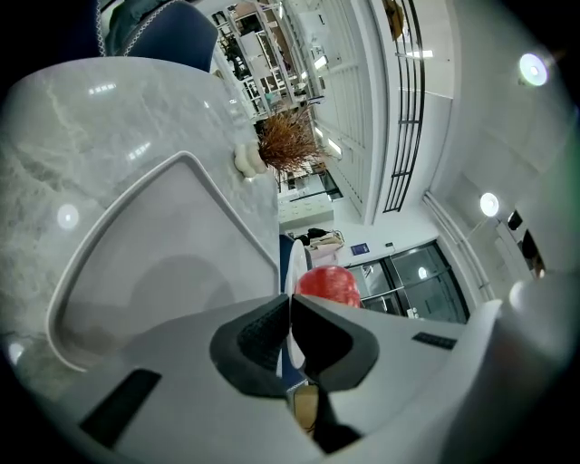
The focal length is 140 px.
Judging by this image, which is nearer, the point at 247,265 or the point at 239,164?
the point at 247,265

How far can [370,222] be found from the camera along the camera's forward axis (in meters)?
3.708

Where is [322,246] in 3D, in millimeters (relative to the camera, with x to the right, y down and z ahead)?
(808, 406, 3243)

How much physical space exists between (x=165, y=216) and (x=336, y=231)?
3.588 m

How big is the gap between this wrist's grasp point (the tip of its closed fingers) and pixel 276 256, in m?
0.427

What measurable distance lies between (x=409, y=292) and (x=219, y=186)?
4279mm

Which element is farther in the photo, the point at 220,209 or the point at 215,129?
the point at 215,129

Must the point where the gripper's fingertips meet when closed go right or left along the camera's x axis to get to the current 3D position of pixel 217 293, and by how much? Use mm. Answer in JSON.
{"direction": "left", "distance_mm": 118}

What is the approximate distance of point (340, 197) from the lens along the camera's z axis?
16.219 feet

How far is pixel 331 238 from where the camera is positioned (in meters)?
3.269

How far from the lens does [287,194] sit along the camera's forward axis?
4.825m

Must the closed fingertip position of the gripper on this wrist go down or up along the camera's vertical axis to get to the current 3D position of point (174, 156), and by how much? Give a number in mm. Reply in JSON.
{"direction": "up", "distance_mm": 147}

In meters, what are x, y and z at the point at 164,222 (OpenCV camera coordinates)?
(-0.148, -0.008, 0.130)

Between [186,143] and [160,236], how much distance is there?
183 mm

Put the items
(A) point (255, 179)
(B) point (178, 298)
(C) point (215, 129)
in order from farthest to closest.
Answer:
(A) point (255, 179), (C) point (215, 129), (B) point (178, 298)

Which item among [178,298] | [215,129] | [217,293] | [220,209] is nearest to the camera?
[178,298]

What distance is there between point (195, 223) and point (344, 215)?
14.680 feet

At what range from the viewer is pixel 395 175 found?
106.10 inches

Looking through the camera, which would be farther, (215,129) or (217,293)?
(215,129)

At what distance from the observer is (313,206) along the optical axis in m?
4.178

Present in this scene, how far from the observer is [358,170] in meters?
3.433

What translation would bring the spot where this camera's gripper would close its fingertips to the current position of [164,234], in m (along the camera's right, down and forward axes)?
(-0.153, -0.048, 0.018)

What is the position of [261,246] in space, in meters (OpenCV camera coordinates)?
(-0.069, 0.043, 0.343)

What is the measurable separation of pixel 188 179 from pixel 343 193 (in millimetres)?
5262

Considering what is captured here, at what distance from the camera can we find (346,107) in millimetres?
2701

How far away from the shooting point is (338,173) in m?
5.073

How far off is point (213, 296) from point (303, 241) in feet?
11.181
